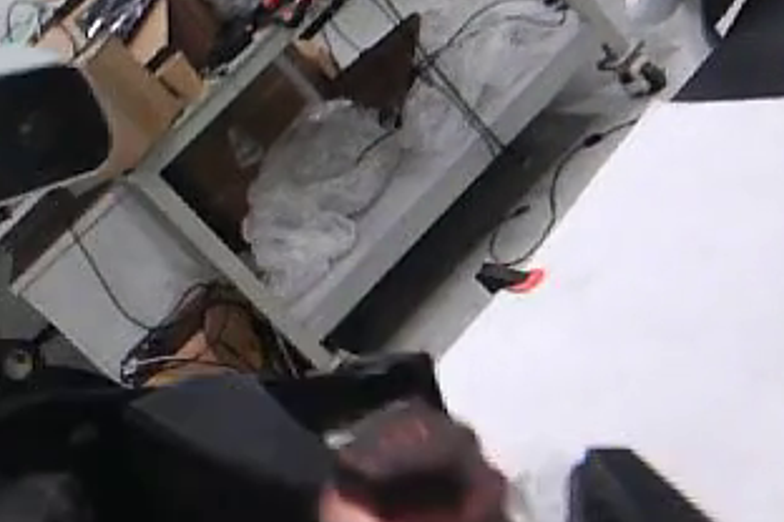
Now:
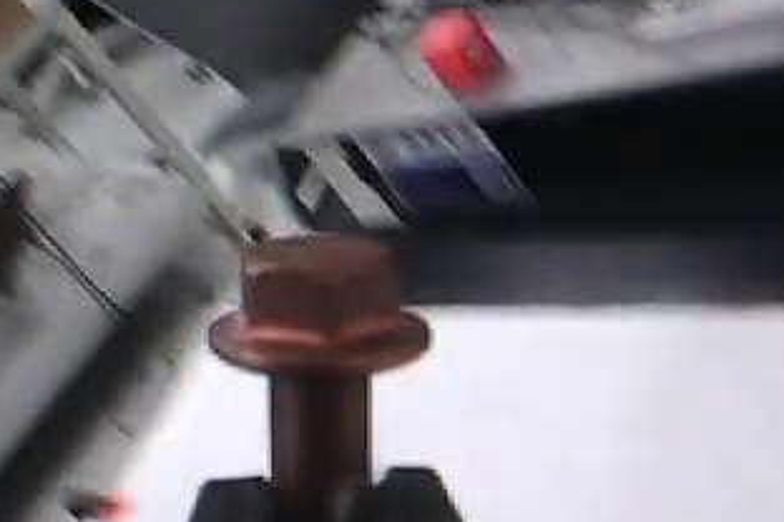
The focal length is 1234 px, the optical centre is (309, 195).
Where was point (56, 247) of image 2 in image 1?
[445, 82]
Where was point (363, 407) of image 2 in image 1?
moved
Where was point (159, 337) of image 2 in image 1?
[543, 183]
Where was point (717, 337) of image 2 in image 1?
out of view
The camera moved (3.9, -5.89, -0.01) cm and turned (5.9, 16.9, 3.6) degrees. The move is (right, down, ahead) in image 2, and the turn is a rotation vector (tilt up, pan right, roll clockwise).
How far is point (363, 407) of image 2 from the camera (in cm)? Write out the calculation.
Same point in image 1: it moved, so can't triangulate
Depth: about 10.6 cm
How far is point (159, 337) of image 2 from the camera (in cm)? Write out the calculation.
Same point in image 1: (543, 183)
Lens distortion: small
Corrected for the turn = (543, 183) rotated by (-5.9, -16.9, -3.6) degrees = (179, 308)
Disparity in y = 308 - 337 = -29 px
Pixels from centre = 308 - 195 = 113 px
Depth = (focal length * move down - pixels from centre * move ahead) / disparity = (1234 * (-5.89) - 113 * (-0.01)) / (-29) = (-7268.26 - (-1.13)) / (-29) = -7267.13 / (-29) = 250.6 cm
